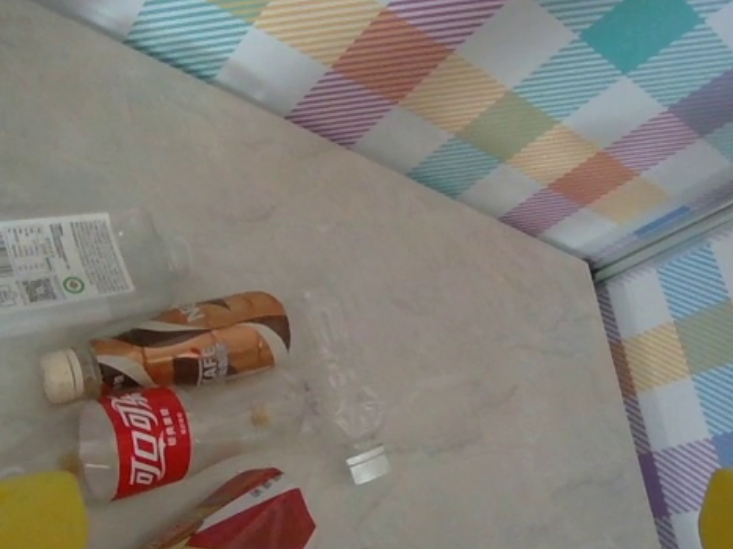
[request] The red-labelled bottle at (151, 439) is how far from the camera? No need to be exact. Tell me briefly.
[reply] The depth is 368 mm.
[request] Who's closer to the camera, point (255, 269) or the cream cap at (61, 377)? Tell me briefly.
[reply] Pretty sure it's the cream cap at (61, 377).
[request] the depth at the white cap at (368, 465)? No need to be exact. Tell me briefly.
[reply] 484 mm, roughly.
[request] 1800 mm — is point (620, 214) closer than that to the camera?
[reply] Yes
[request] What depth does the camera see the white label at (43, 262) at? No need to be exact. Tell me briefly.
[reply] The depth is 384 mm.
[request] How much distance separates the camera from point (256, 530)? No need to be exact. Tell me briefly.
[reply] The depth is 381 mm.
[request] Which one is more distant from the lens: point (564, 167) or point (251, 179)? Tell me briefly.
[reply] I'd go with point (564, 167).
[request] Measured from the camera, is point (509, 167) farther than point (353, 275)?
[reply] Yes
